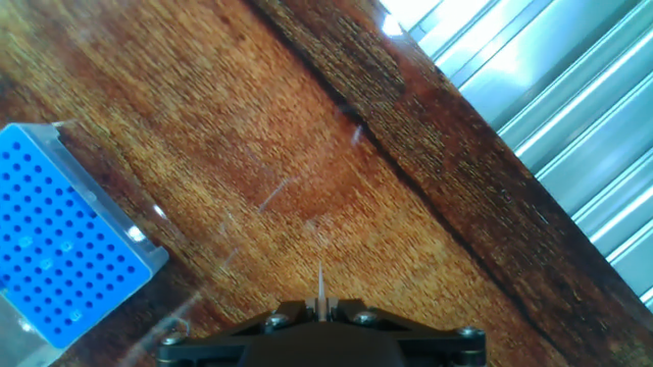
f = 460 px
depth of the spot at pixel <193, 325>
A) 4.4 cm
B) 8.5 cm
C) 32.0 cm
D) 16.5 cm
C) 32.0 cm

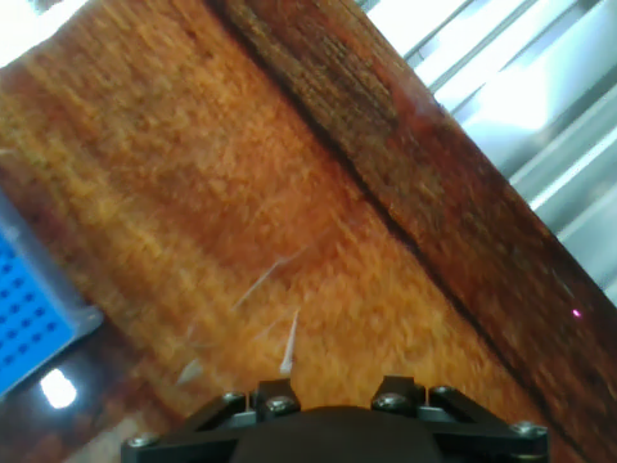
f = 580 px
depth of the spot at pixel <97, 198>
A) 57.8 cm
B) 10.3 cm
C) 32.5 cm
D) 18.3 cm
C) 32.5 cm

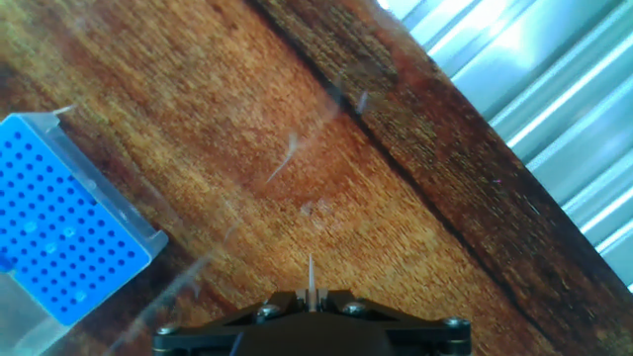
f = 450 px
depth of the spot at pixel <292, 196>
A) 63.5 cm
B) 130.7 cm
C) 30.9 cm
C) 30.9 cm

